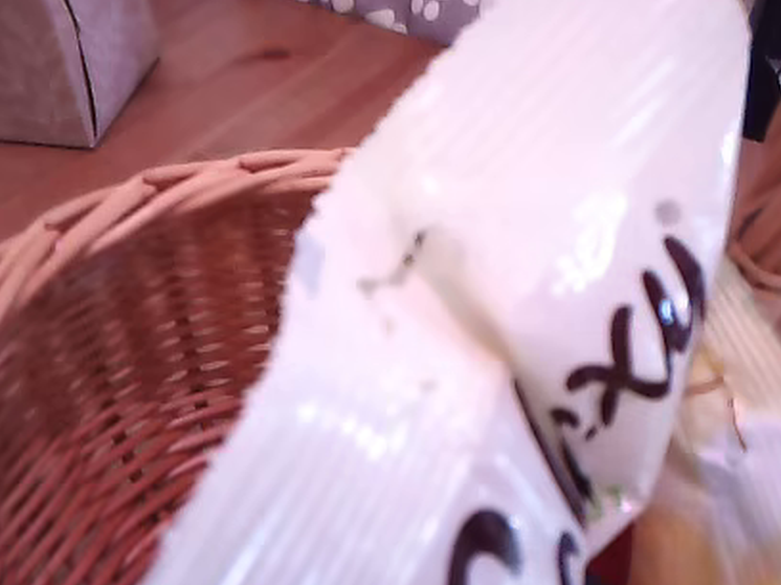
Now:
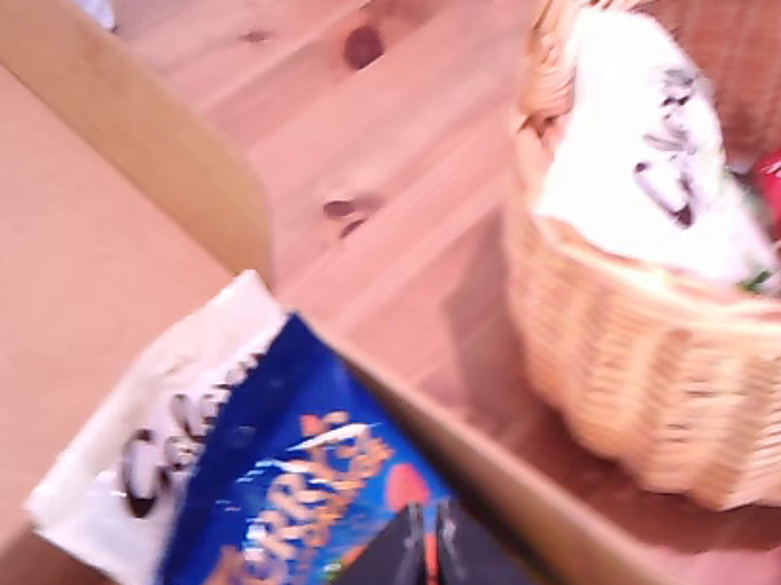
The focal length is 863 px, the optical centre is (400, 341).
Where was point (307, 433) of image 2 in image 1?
out of view
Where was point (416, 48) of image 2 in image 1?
hidden
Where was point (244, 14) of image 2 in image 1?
out of view
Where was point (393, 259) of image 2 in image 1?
out of view
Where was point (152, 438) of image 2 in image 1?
out of view
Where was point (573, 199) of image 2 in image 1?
out of view
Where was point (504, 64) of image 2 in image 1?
hidden
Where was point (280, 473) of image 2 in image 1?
out of view
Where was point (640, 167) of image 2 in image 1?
out of view
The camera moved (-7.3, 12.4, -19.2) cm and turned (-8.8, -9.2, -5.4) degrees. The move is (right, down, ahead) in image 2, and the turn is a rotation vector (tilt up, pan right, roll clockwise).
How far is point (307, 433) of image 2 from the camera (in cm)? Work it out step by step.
Match in image 1: out of view, so can't triangulate
Depth by eye ≈ 29.6 cm
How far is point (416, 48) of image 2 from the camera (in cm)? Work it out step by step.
Match in image 1: hidden, so can't triangulate
Depth by eye ≈ 53.3 cm
